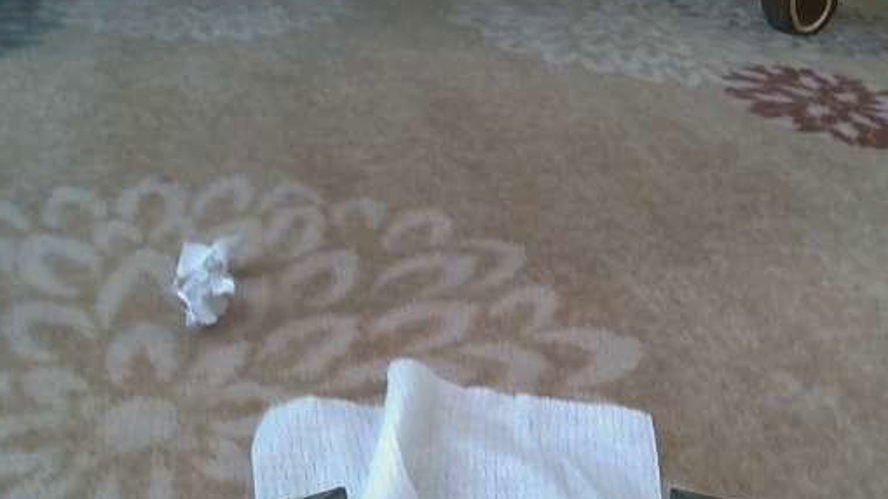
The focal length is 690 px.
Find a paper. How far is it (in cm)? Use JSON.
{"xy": [470, 454], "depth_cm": 26.8}
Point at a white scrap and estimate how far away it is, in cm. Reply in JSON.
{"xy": [203, 283], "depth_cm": 32.1}
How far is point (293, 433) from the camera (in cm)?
27.4
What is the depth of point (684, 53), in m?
0.748
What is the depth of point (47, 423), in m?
0.273
